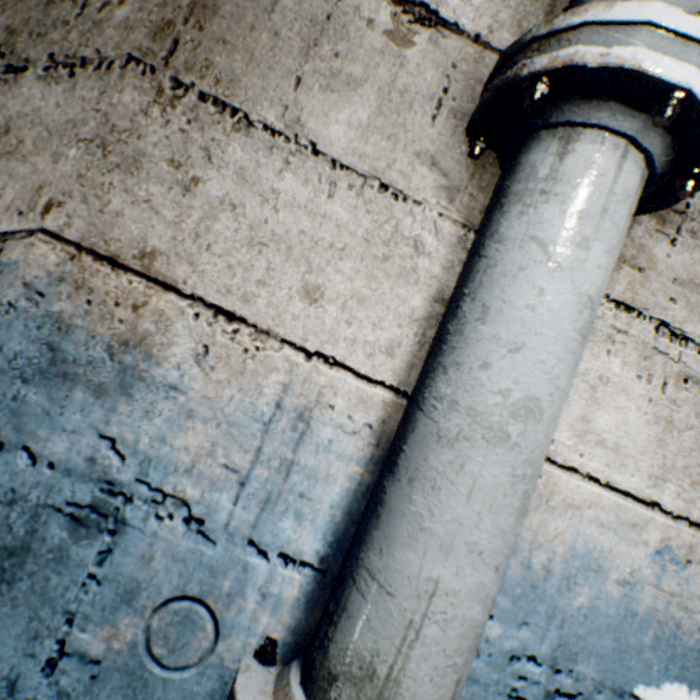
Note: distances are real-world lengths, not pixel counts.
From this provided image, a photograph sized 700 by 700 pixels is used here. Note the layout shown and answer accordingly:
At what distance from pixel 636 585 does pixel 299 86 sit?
1112mm

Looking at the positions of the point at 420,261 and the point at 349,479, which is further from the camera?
the point at 420,261

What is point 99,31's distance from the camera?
71cm

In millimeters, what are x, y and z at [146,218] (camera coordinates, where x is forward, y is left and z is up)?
(717, 344, 221)

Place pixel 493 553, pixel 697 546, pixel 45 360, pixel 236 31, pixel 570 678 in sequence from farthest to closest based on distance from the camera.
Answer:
pixel 697 546 → pixel 570 678 → pixel 236 31 → pixel 45 360 → pixel 493 553

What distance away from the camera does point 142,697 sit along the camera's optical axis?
2.24 ft

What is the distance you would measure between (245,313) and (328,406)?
0.22 metres

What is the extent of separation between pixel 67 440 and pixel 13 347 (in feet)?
0.56

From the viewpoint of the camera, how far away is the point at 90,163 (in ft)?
2.30

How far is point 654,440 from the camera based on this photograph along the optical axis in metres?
0.91

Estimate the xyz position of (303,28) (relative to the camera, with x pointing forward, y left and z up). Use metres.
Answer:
(0.79, 0.09, 0.58)

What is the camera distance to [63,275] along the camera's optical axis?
68cm

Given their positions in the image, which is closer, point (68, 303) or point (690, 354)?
point (68, 303)

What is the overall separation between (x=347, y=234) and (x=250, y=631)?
69cm

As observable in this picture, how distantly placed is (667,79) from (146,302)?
2.65ft

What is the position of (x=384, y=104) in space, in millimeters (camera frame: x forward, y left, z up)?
(820, -60, 453)

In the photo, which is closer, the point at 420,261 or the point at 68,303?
the point at 68,303

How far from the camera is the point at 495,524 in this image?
620 millimetres

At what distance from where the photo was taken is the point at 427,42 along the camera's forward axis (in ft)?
2.74

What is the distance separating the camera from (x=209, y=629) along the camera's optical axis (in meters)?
0.71

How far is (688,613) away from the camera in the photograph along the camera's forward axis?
2.98ft

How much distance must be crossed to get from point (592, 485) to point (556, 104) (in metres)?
0.67

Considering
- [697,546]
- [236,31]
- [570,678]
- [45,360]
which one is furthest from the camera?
[697,546]
